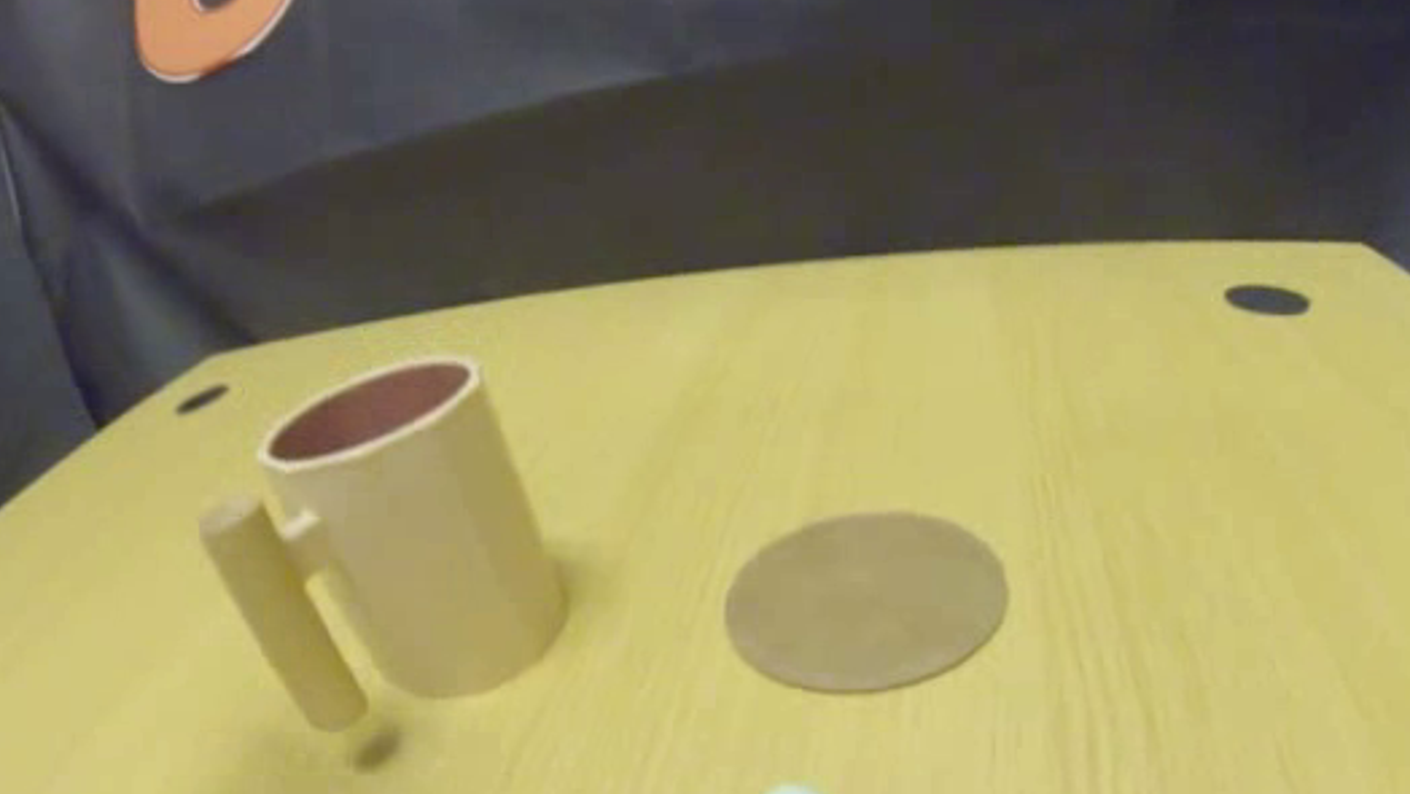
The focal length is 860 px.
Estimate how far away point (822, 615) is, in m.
0.28
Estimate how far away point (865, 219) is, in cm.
60.4
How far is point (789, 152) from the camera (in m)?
0.58
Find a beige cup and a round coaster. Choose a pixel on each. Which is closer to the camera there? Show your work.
Beige cup: pixel (402, 518), depth ≈ 22.0 cm
Round coaster: pixel (867, 598), depth ≈ 27.9 cm
Compare the depths: 22.0 < 27.9
Answer: beige cup
